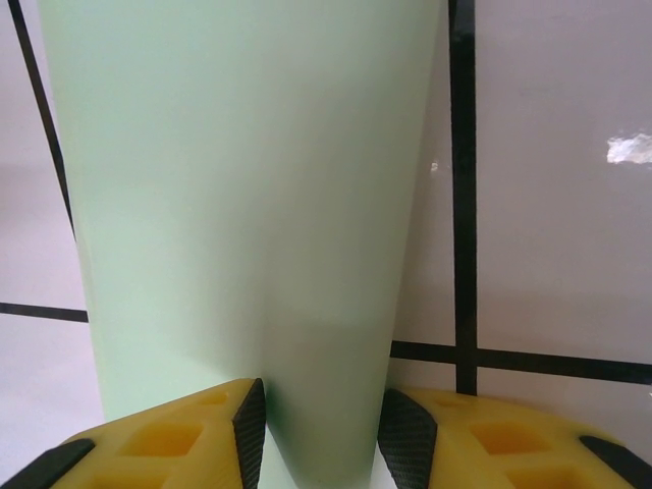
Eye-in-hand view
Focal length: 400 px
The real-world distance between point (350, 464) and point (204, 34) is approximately 9.1 centimetres.
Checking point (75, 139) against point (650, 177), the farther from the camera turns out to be point (75, 139).
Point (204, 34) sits 7.0 centimetres from the camera.
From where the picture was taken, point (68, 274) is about 10.7 centimetres away.
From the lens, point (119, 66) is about 7.8 centimetres away.
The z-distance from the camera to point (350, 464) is 8.9 centimetres.
